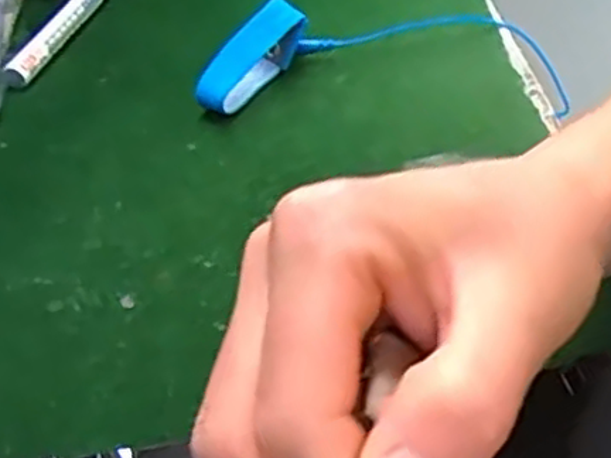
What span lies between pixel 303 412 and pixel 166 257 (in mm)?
224

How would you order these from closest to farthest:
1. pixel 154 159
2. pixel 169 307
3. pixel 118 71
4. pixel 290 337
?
pixel 290 337 < pixel 169 307 < pixel 154 159 < pixel 118 71

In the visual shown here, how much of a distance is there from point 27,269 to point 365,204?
0.775ft

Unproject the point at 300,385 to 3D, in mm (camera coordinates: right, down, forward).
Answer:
(-1, 30, 164)

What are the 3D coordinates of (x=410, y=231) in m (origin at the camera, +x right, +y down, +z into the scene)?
(0.022, 0.000, 0.179)

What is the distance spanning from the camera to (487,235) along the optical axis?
0.184 meters

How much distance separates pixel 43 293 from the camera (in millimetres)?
363

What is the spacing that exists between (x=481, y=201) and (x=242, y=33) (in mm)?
279

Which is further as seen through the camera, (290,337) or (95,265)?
(95,265)

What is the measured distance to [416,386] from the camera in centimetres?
16.0

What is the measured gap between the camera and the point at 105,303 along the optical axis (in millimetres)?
359

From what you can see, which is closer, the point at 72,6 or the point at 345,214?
the point at 345,214

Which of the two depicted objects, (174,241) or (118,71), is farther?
(118,71)

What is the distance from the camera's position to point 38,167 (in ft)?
1.389

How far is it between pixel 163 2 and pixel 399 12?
15.0cm

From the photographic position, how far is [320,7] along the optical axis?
0.521 m

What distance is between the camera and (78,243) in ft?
1.263

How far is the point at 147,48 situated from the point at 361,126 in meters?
0.151

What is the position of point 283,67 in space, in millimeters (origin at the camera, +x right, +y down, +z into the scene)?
(-12, -89, 469)

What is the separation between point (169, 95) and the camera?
0.471 m

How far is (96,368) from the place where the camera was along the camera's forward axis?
335mm

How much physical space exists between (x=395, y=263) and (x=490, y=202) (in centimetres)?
2.7

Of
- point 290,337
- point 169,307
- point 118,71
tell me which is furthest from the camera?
point 118,71
